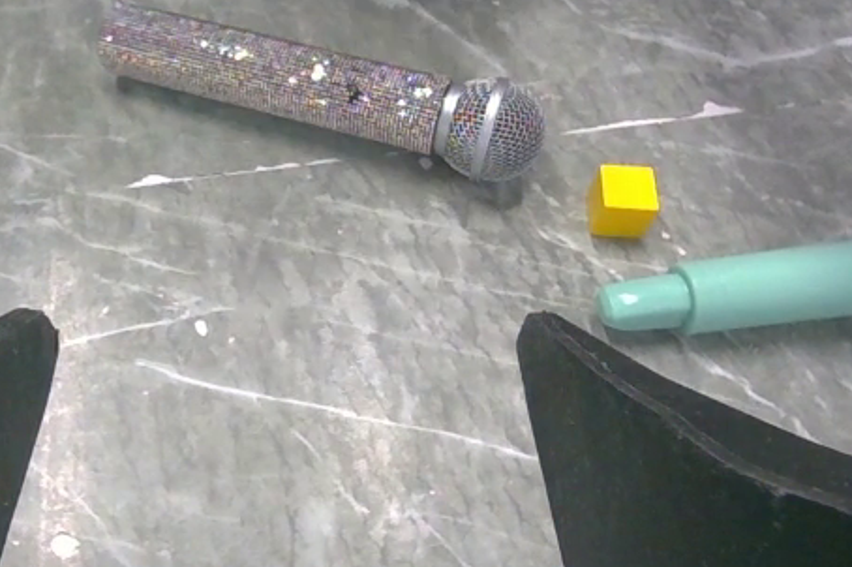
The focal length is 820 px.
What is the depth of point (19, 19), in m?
0.48
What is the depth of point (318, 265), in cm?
39.0
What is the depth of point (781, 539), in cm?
6.7
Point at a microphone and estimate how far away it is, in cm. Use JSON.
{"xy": [470, 122], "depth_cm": 37.8}
